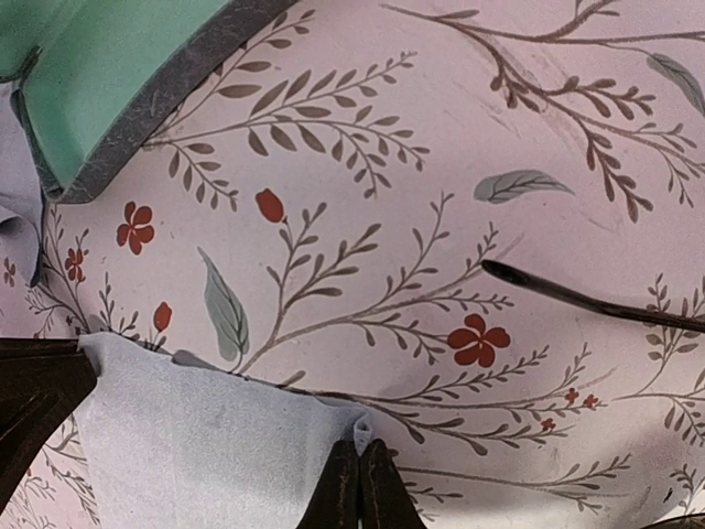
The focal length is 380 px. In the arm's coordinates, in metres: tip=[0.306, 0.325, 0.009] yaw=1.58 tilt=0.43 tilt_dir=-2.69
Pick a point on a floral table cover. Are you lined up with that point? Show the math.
Floral table cover: pixel (300, 228)
Where the gripper would land: (360, 452)
Error right in the image ≈ -0.013 m
Error up in the image ≈ 0.061 m
Image right, in the arm's axes = (cos(yaw), sin(yaw)) = (cos(1.58), sin(1.58)) = (-0.009, 1.000)
Image up, in the arm's axes = (-sin(yaw), cos(yaw)) = (-1.000, -0.009)
Move = error right × image right + error up × image up = -0.013 × (-0.009, 1.000) + 0.061 × (-1.000, -0.009) = (-0.061, -0.014) m
New position = tip + move = (0.306, 0.325) + (-0.061, -0.014) = (0.245, 0.311) m
Length of the move = √((-0.061)² + (-0.014)²) = 0.063 m
Lined up (within 0.02 m)? 0.063 ≥ 0.02, so no
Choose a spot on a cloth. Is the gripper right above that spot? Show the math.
Cloth: pixel (192, 446)
Where the gripper would land: (360, 452)
Error right in the image ≈ -0.056 m
Error up in the image ≈ -0.007 m
Image right, in the arm's axes = (cos(yaw), sin(yaw)) = (cos(1.58), sin(1.58)) = (-0.009, 1.000)
Image up, in the arm's axes = (-sin(yaw), cos(yaw)) = (-1.000, -0.009)
Move = error right × image right + error up × image up = -0.056 × (-0.009, 1.000) + (-0.007) × (-1.000, -0.009) = (0.008, -0.056) m
New position = tip + move = (0.306, 0.325) + (0.008, -0.056) = (0.314, 0.269) m
Length of the move = √(0.008² + (-0.056)²) = 0.057 m
Lined up (within 0.02 m)? 0.057 ≥ 0.02, so no
